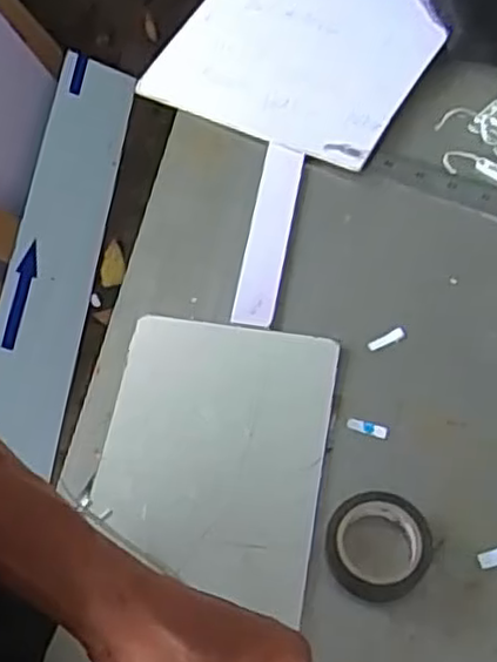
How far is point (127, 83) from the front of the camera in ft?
5.503

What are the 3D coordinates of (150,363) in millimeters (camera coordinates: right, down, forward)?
(-66, 22, 530)

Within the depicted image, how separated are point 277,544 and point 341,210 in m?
0.252

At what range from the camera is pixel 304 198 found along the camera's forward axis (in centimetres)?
59.9

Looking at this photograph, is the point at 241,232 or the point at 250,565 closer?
the point at 250,565

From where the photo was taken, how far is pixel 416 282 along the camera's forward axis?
0.555 m

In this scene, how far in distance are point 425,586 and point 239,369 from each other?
17.9 cm

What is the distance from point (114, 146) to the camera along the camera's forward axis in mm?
1635

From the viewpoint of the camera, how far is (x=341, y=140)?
610mm

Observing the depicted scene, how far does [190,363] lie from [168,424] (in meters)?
0.045

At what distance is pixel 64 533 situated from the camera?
0.332 m

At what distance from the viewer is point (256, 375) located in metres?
0.520

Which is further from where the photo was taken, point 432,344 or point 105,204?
point 105,204

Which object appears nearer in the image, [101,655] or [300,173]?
[101,655]

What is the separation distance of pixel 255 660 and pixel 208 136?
426 millimetres

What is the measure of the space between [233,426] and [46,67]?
1330 mm

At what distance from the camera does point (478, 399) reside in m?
0.512

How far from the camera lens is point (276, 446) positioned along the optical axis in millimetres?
498

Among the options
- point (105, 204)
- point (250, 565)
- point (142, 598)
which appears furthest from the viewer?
point (105, 204)

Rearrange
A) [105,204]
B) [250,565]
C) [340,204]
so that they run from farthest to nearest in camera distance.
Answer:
[105,204] → [340,204] → [250,565]

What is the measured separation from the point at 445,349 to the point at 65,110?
1.299m

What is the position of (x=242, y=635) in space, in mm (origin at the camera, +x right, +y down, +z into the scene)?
(-3, 134, 339)

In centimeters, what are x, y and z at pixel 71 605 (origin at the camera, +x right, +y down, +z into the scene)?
(-7.6, 11.7, 33.0)
